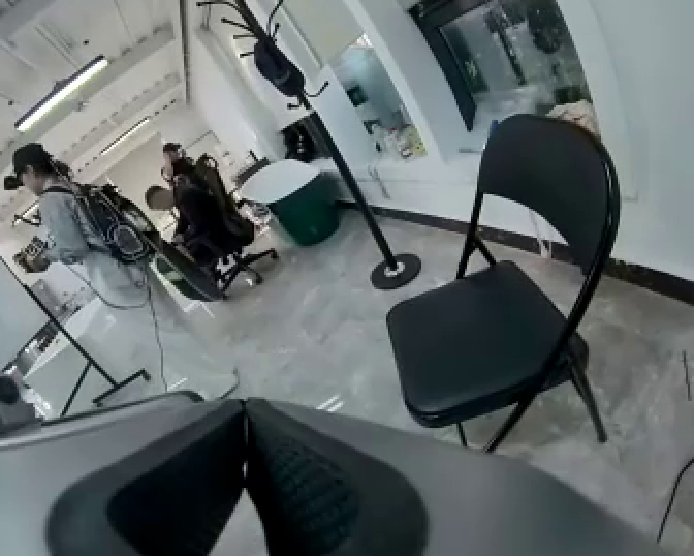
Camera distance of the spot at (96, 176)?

~356.5 cm

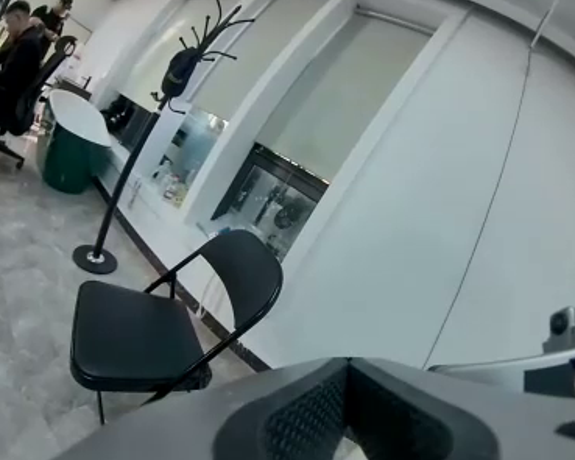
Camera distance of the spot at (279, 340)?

~127.1 cm

